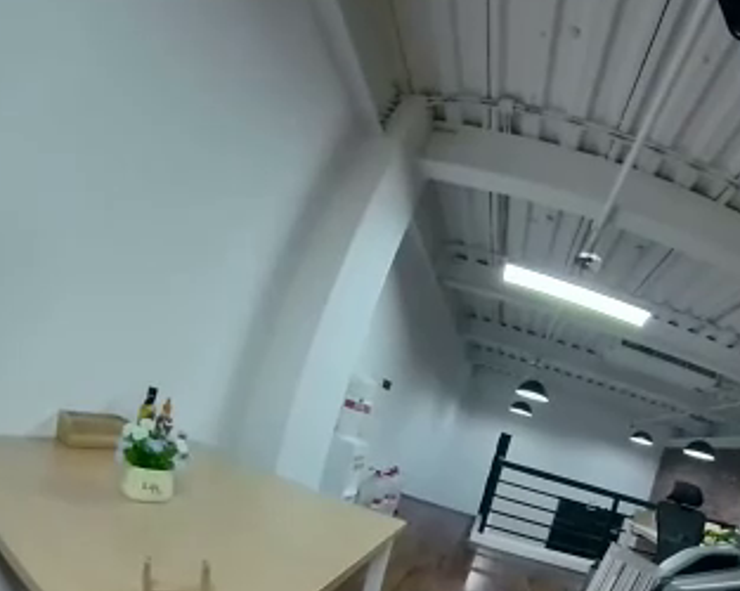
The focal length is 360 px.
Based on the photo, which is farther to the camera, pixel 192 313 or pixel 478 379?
pixel 478 379

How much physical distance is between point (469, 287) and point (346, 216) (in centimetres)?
224.8

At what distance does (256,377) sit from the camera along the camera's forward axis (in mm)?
1791

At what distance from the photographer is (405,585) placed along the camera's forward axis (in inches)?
75.90

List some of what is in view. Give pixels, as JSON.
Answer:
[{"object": "bench", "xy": [65, 502]}]

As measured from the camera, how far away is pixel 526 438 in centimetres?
374.8

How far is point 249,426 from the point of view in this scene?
1.717 m

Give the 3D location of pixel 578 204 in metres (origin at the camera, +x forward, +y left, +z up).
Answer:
(1.941, -1.156, 0.609)

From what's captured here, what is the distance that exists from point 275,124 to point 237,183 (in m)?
0.306

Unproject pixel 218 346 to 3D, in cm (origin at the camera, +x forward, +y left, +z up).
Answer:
(157.3, 64.3, -18.5)

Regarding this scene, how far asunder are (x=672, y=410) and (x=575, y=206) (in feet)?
10.845

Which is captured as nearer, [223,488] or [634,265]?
[223,488]

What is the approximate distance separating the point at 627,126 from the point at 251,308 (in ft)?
6.918

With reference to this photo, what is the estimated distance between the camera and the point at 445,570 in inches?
86.90

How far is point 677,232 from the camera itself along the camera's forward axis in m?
1.629

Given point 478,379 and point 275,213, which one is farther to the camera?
point 478,379

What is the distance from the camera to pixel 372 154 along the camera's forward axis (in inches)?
82.53

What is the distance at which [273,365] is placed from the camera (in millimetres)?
1791
